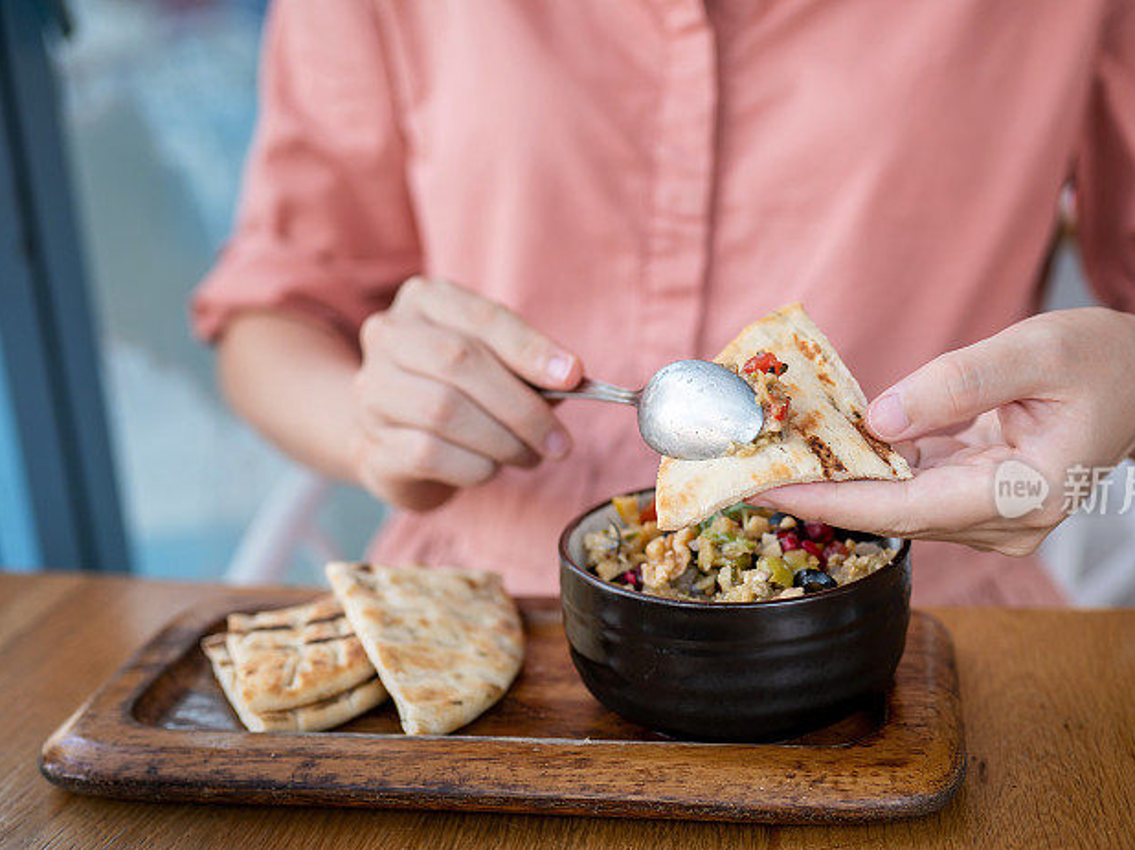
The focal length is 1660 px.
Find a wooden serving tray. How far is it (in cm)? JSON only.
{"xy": [511, 742], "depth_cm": 60.3}
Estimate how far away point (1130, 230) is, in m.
0.897
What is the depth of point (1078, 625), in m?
0.711
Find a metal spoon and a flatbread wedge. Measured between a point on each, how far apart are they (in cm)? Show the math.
Metal spoon: pixel (684, 408), depth ~ 62.0 cm
Flatbread wedge: pixel (803, 437), depth ~ 61.6 cm
Offset across the image ~ 4.6 cm
Depth offset = 62.0 - 61.6 = 0.4 cm
Total distance = sqrt(offset across the image**2 + depth offset**2) = sqrt(4.6**2 + 0.4**2) = 4.6 cm
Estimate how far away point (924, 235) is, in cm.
83.7
